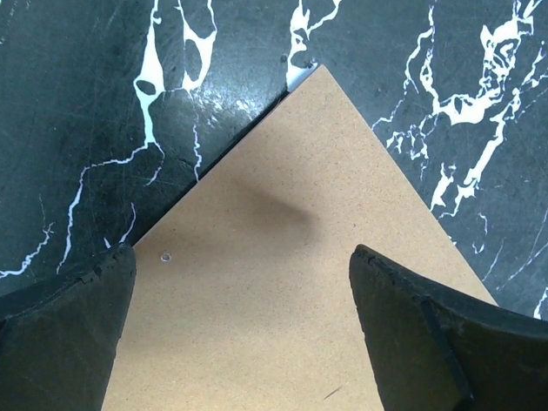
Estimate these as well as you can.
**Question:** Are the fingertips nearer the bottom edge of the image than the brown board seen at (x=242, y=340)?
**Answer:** No.

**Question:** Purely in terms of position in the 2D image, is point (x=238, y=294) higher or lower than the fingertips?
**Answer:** Lower.

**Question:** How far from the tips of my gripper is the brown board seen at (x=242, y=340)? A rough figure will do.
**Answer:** About 6 centimetres.

